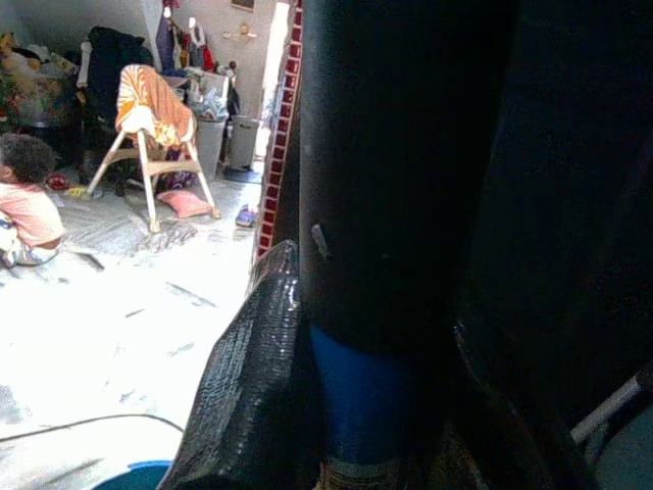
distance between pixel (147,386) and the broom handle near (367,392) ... 132.9 cm.
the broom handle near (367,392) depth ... 6.2 cm.
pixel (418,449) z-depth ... 6.8 cm.
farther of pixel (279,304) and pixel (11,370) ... Pixel (11,370).
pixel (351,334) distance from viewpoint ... 6.0 cm.
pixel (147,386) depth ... 120.9 cm.
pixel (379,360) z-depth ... 6.0 cm.
